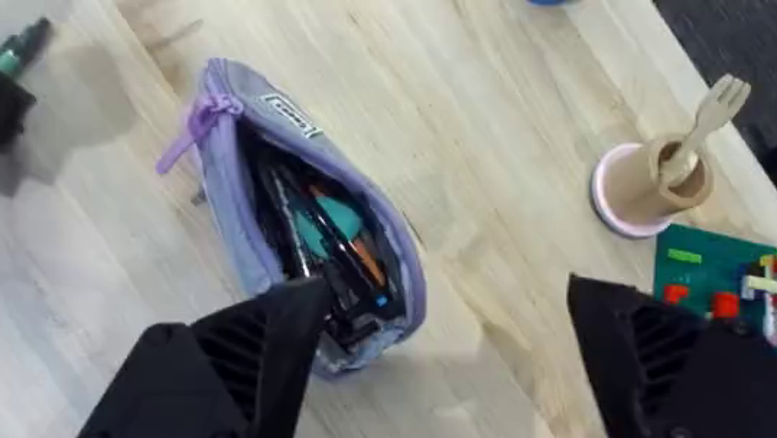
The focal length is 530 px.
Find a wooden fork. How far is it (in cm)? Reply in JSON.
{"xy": [725, 99], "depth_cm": 36.9}
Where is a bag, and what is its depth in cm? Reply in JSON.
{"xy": [286, 190], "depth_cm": 35.0}
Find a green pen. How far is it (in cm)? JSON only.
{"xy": [23, 44], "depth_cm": 35.3}
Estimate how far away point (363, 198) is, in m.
0.318
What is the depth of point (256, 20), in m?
0.402
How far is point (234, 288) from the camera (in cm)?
36.9
